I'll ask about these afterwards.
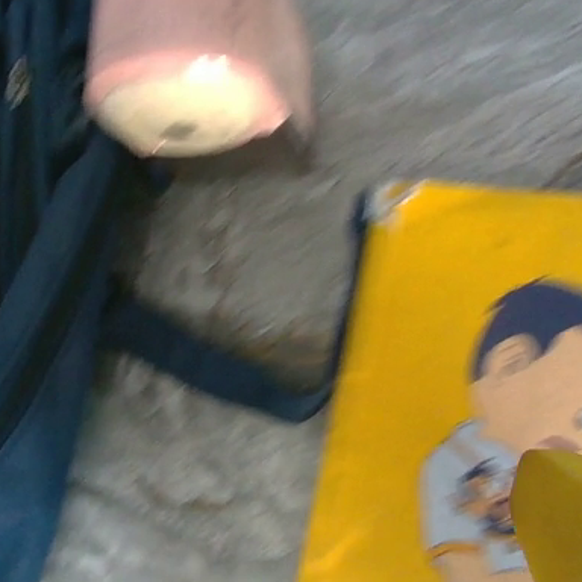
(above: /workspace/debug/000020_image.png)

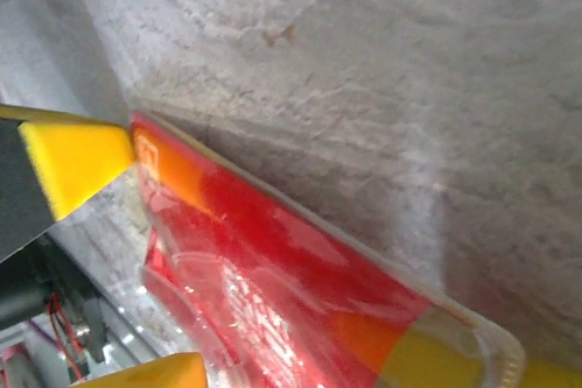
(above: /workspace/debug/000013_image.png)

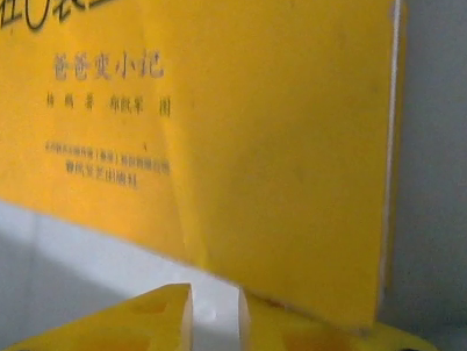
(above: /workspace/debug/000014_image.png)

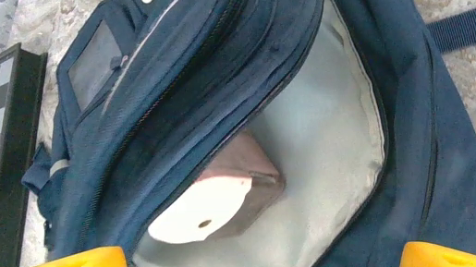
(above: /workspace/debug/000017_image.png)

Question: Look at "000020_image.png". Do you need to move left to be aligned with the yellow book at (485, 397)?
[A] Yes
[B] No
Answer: [B]

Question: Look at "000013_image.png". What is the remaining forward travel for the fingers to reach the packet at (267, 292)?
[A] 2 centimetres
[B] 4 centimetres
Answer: [A]

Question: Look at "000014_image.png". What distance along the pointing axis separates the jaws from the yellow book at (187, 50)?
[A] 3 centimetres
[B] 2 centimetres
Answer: [B]

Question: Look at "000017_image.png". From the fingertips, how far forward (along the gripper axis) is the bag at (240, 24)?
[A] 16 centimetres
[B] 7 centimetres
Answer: [B]

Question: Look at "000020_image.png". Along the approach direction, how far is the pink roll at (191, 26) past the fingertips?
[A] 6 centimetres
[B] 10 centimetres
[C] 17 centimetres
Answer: [B]

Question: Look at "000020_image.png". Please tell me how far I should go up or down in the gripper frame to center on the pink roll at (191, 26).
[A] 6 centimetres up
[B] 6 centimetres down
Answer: [A]

